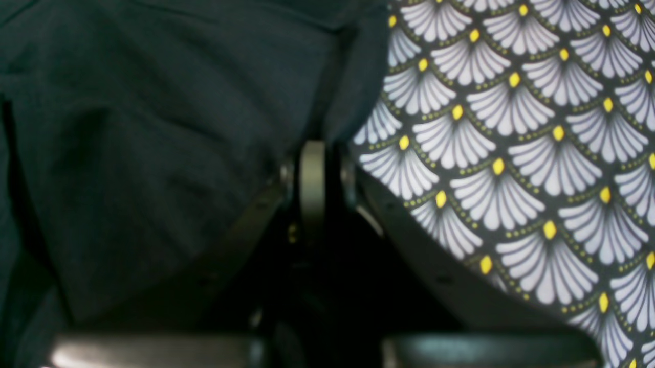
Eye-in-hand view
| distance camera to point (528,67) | 12.7 cm |
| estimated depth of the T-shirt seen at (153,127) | 12.4 cm |
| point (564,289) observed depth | 10.4 cm |
